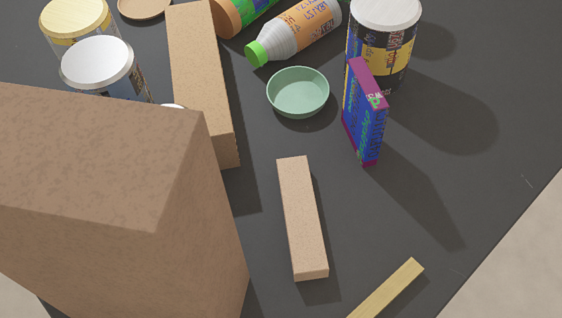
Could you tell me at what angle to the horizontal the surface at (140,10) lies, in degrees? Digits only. 0
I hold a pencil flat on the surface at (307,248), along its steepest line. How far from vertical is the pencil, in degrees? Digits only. 90
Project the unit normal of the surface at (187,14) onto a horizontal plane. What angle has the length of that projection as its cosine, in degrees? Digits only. 90
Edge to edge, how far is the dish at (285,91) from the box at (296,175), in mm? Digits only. 58
